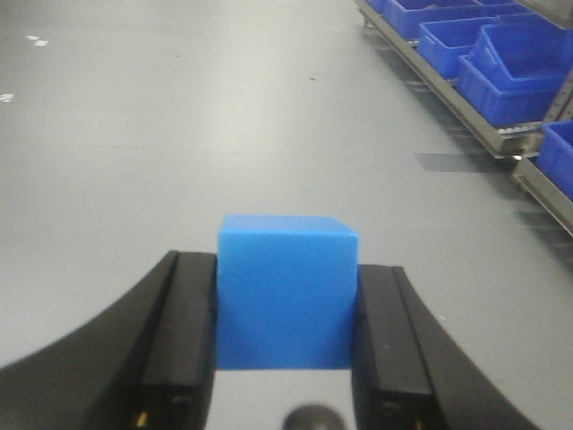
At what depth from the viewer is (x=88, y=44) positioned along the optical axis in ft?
7.628

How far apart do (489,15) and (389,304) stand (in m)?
2.795

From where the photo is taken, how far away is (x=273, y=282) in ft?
0.369

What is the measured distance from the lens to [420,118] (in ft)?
7.352

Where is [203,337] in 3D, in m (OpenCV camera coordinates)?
(-0.015, 0.030, 0.093)

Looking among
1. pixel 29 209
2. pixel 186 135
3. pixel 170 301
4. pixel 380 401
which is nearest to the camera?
pixel 380 401

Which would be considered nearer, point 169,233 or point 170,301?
point 170,301

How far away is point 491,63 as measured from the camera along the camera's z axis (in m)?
1.785

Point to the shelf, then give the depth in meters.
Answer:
[466, 111], 1.947 meters

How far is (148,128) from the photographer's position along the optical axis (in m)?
1.823

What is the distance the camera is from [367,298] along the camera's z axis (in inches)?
4.32

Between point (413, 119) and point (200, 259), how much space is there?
2253 millimetres

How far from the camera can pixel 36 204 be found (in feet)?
4.642

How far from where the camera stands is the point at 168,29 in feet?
8.650

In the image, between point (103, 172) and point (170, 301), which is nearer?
point (170, 301)

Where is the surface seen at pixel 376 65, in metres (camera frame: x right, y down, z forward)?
(0.602, -0.777, 2.679)

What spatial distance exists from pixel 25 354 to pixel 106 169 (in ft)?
2.339

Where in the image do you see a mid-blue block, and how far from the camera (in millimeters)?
(286,290), 113 millimeters

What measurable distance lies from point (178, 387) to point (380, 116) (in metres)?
2.214
